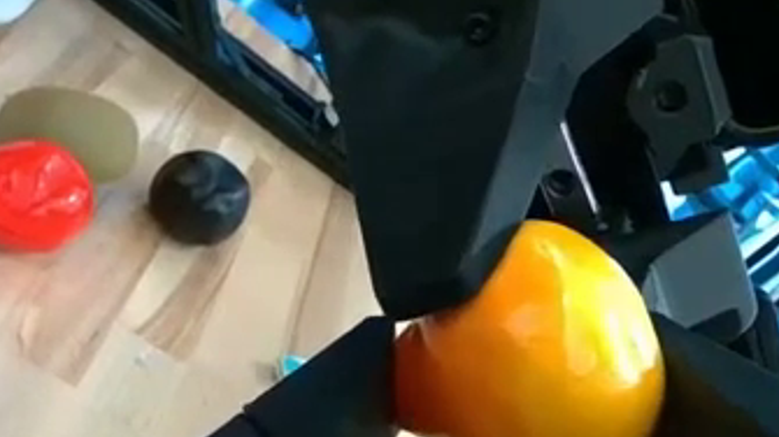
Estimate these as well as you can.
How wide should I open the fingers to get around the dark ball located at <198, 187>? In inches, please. approx. 2.3 inches
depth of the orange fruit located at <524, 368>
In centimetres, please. approx. 7.9 centimetres
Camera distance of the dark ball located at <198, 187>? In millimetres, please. approx. 444 millimetres
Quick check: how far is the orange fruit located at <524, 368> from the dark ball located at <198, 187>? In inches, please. approx. 15.7 inches
